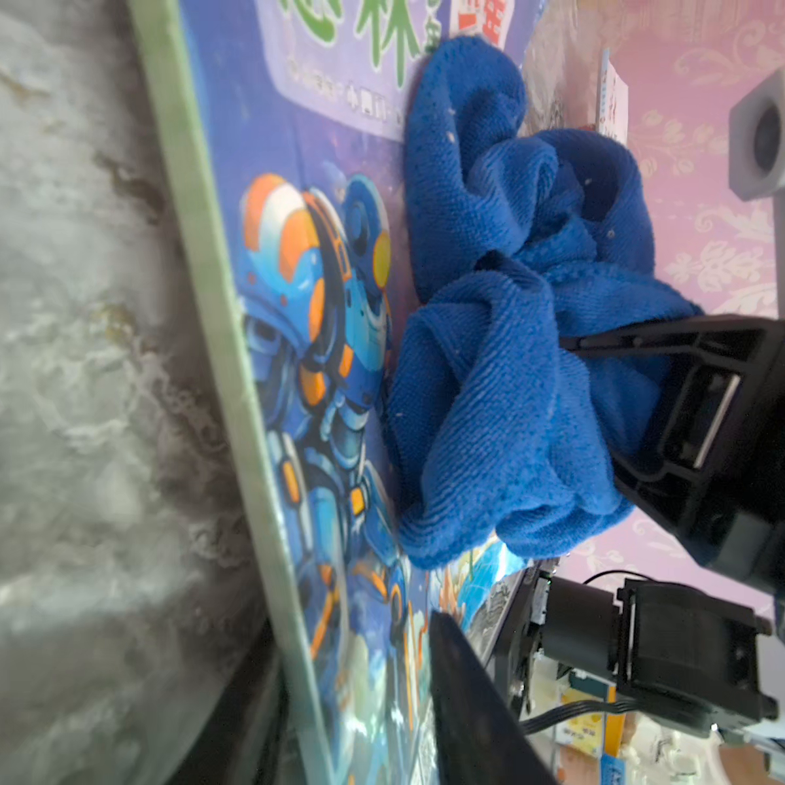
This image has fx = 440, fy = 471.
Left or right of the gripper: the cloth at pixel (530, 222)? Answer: right
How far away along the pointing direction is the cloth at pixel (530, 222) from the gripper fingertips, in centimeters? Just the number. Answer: 8.7
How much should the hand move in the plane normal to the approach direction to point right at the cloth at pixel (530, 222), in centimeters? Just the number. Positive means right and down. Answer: (5.4, -6.8)
